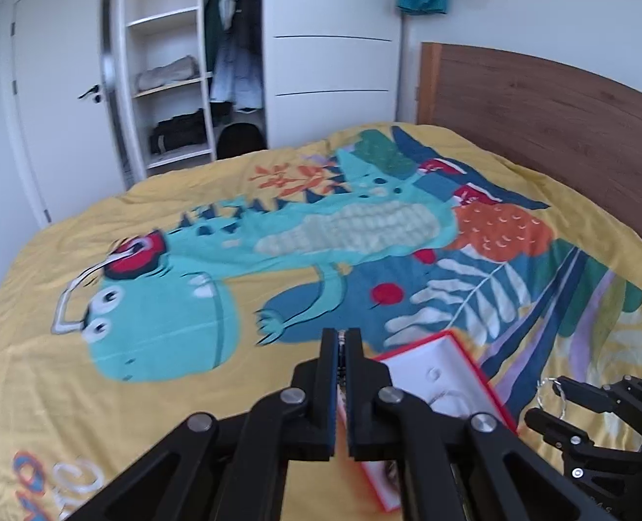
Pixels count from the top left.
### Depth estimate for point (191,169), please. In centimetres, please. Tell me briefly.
The depth is 100.5 centimetres.

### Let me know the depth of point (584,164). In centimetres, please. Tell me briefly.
The camera is 63.4 centimetres from point (584,164).

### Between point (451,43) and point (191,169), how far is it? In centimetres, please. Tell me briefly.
Approximately 125.6 centimetres.

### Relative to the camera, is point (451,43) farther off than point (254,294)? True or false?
True.

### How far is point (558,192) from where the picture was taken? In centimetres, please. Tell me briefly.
It's about 59.5 centimetres away.

